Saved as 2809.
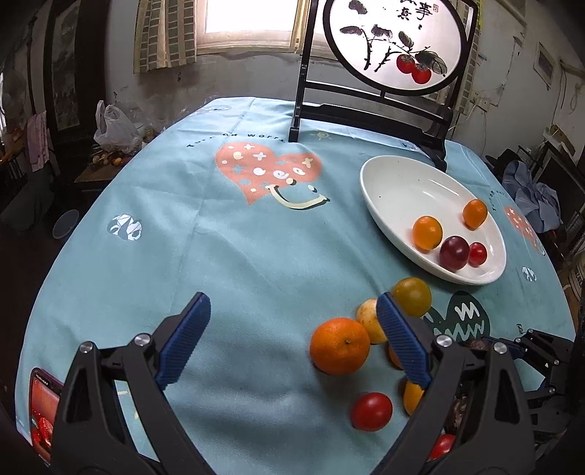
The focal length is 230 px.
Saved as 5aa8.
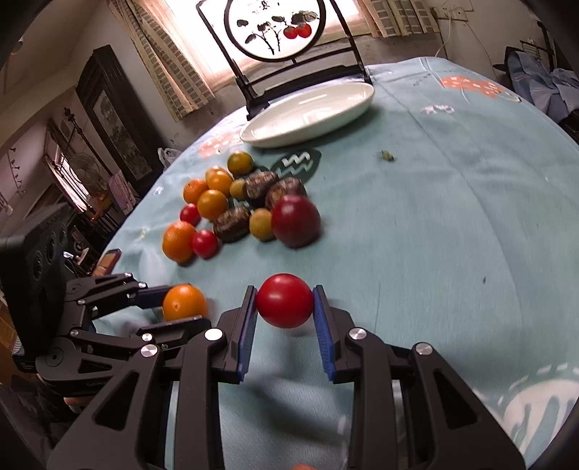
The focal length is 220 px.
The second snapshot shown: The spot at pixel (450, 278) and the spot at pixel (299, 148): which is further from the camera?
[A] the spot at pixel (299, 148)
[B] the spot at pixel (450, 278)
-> A
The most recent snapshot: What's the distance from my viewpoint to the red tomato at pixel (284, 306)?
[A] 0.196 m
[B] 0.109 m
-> B
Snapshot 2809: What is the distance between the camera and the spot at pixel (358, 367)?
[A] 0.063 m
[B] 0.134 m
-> B
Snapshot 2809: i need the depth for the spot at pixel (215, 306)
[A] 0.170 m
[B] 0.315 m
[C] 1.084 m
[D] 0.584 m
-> A
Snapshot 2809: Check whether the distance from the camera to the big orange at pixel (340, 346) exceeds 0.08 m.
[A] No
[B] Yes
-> B
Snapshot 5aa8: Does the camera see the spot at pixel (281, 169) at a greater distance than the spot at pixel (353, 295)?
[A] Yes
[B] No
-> A
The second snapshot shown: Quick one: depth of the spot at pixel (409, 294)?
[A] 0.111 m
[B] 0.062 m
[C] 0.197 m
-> A
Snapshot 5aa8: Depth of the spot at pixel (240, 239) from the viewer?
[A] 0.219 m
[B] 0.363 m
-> A
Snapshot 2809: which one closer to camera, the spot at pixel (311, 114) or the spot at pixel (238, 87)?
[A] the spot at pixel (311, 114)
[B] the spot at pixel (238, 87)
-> A
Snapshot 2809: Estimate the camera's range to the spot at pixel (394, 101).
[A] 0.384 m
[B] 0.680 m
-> A
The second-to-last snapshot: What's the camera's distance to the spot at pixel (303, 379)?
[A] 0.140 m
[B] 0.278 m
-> A
